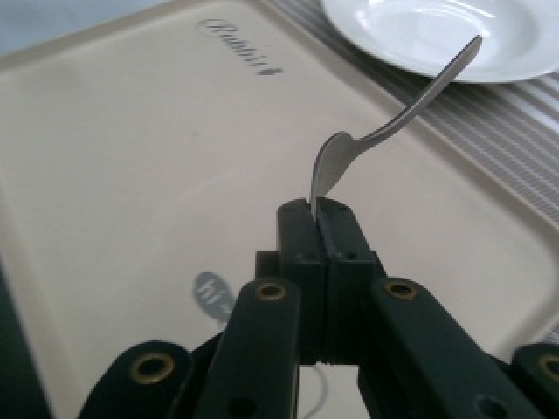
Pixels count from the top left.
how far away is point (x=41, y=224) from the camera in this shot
8.9 inches.
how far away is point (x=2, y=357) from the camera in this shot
7.3 inches.
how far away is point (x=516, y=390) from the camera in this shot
2.0 inches.
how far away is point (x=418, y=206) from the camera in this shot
9.4 inches.
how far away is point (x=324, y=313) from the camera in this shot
3.2 inches.
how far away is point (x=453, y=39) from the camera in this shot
13.0 inches.
